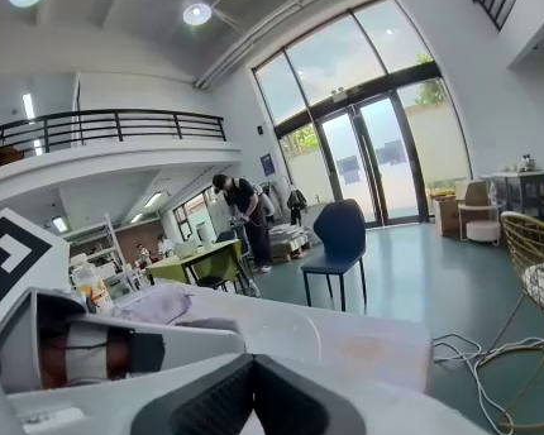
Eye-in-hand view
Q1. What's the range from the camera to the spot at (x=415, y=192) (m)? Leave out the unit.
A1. 3.16

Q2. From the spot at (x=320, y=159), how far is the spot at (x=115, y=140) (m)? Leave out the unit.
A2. 3.88

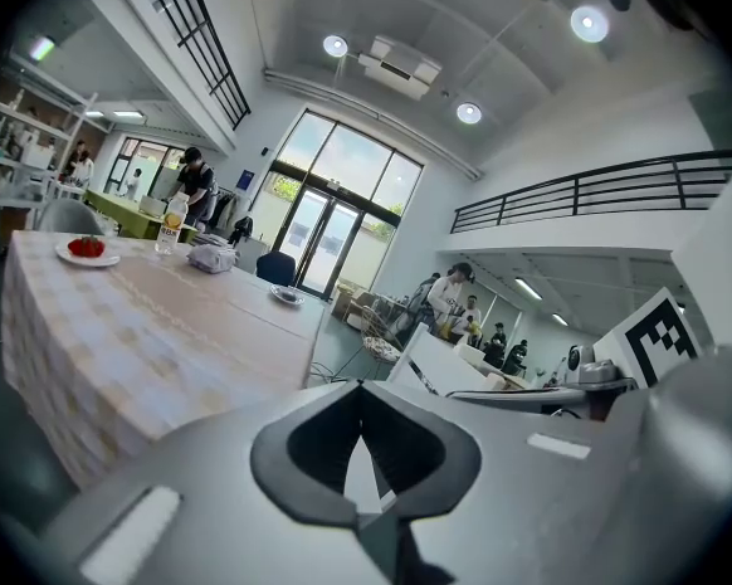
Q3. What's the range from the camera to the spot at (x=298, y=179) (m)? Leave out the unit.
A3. 3.90

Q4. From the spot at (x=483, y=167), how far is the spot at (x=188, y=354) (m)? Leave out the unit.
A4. 6.14

